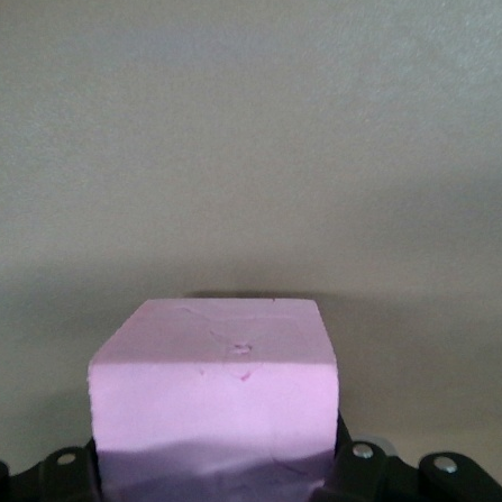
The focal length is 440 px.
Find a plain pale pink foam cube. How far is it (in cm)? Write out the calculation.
Location: (213, 391)
Edge pixels: (91, 407), (337, 407)
Span in the image = 337 - 91 = 246 px
Physical span ≈ 6.2 cm
Depth = focal length · physical span / span in the image = 440 · 6.2 / 246 = 11.1 cm
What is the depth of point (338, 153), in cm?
17.1
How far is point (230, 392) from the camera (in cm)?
10.8
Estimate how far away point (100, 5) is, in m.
0.17
